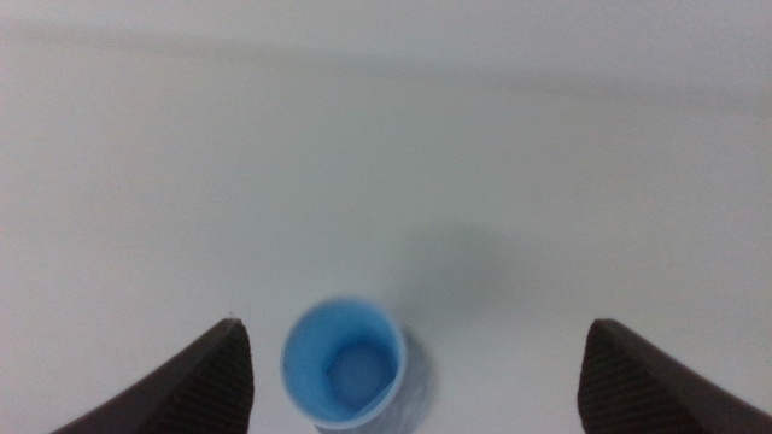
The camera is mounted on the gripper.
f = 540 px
Q: Does reaching the cup seen at [341, 364] mean moving the hand left or right?
a) left
b) right
A: a)
Q: How much more forward travel do the fingers need to be level with the cup seen at [341, 364]?
a) 0.118 m
b) 0.212 m
A: b)
